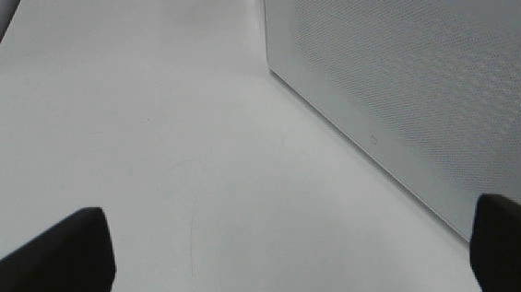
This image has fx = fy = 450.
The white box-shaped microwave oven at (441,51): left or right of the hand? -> right
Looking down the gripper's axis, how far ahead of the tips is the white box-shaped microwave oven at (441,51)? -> 21.1 centimeters
